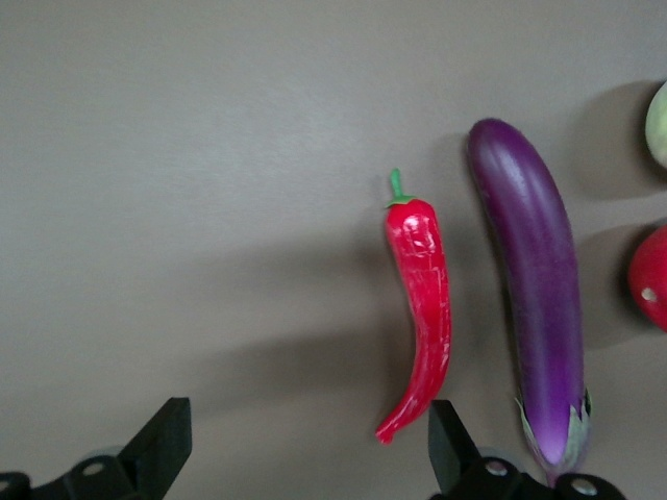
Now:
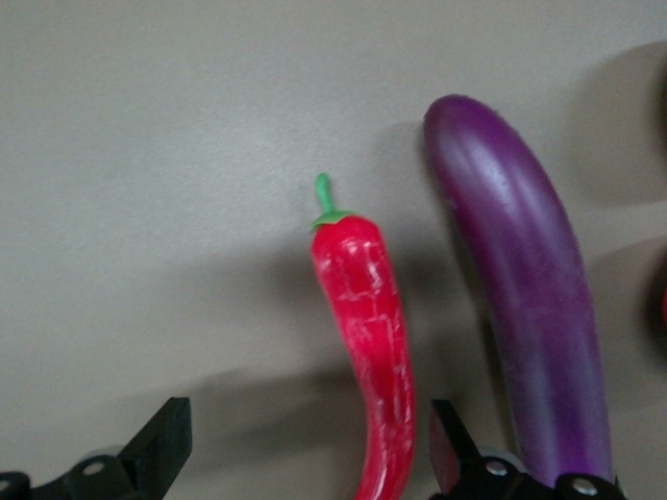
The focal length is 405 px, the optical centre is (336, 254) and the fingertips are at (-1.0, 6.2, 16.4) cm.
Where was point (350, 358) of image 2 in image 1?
[409, 298]
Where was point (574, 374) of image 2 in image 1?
[562, 312]
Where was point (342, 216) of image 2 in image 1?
[410, 198]
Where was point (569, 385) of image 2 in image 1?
[558, 320]
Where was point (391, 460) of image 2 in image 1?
[431, 370]
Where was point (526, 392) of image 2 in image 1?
[528, 325]
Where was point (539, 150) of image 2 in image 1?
[547, 158]
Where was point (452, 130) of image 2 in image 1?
[489, 144]
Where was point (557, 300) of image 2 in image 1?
[553, 261]
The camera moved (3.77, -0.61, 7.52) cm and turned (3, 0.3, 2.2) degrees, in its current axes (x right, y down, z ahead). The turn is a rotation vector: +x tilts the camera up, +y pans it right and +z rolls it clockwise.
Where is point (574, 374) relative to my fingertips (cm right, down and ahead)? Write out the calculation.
In image 1: (562, 312)
Lens distortion: small
Corrected for the turn = (562, 312) rotated by (-3, -0.3, -2.2) degrees = (564, 325)
Parallax in y = 325 - 374 = -49 px
Pixels from centre = 325 - 254 = 71 px
Depth = (focal length * move down - pixels from centre * move ahead) / parallax = (405 * (-0.61) - 71 * 7.52) / (-49) = (-247.05 - 533.92) / (-49) = -780.97 / (-49) = 15.9 cm
Right of the camera = (x - centre x) * depth / focal length = (574 - 336) * 15.9 / 405 = 9.3 cm
Down from the camera = (y - centre y) * depth / focal length = (374 - 254) * 15.9 / 405 = 4.7 cm
Offset = (right, down, depth) - fingertips = (9.3, 4.7, 15.9) - (-1.0, 6.2, 16.4) = (10.3, -1.5, -0.5) cm
Between the fingers? no
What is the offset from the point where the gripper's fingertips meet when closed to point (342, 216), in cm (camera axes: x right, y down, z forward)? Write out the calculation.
In image 1: (410, 198)
Lens distortion: small
Corrected for the turn = (410, 198) rotated by (-3, -0.3, -2.2) degrees = (406, 217)
Parallax in x = 406 - 342 = 64 px
Pixels from centre = 406 - 336 = 70 px
Depth = (focal length * move right - pixels from centre * move ahead) / parallax = (405 * 3.77 - 70 * 7.52) / 64 = (1526.85 - 526.4) / 64 = 1000.45 / 64 = 15.6 cm
Right of the camera = (x - centre x) * depth / focal length = (342 - 336) * 15.6 / 405 = 0.2 cm
Down from the camera = (y - centre y) * depth / focal length = (216 - 254) * 15.6 / 405 = -1.5 cm
Offset = (right, down, depth) - fingertips = (0.2, -1.5, 15.6) - (-1.0, 6.2, 16.4) = (1.2, -7.7, -0.8) cm
Between the fingers? no
